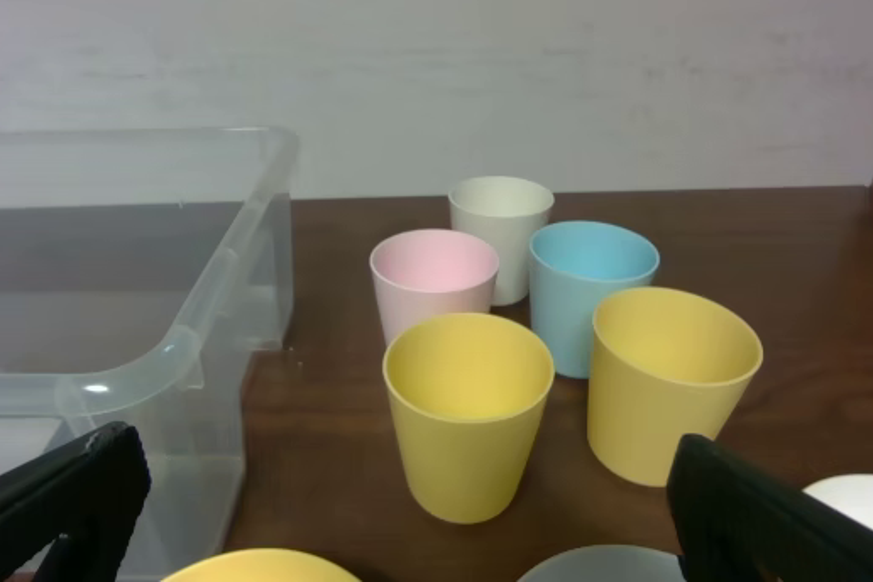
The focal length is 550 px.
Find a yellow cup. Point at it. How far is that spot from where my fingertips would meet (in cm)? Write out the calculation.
Where the fingertips would meet: pixel (398, 476), depth ≈ 9.5 cm
Yellow cup: pixel (466, 364), depth ≈ 28.3 cm
Forward = object depth - fingertip depth = 28.3 - 9.5 = 18.8 cm
Right of the fingertips ≈ 3.4 cm
Down from the fingertips ≈ 1.1 cm
Straight-line distance = sqrt(forward^2 + right^2 + down^2) = sqrt(18.8^2 + 3.4^2 + 1.1^2) = 19.1 cm
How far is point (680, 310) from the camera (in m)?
0.289
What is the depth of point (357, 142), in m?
0.569
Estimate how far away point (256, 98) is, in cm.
53.4
